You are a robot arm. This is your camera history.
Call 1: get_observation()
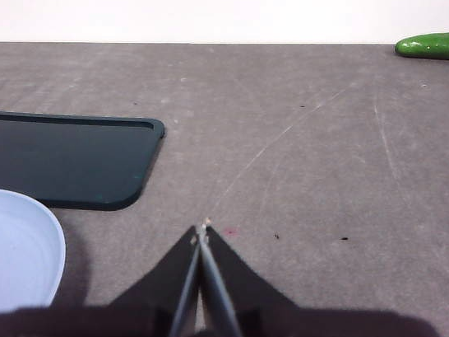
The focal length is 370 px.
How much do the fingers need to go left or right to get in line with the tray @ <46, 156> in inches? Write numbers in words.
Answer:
left six inches
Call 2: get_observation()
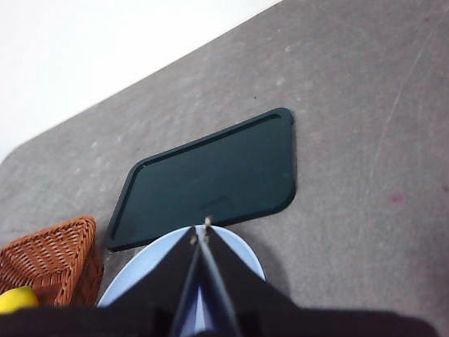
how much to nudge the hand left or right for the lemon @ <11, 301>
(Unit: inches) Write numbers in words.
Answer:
left nine inches
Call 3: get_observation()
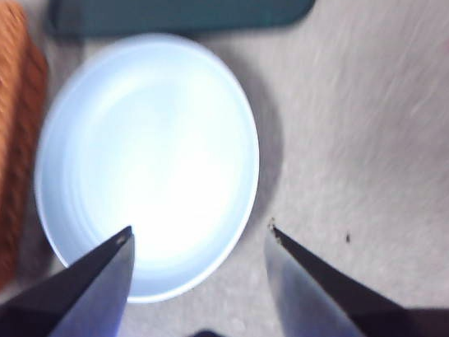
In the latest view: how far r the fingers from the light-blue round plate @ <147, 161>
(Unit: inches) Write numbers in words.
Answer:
eight inches
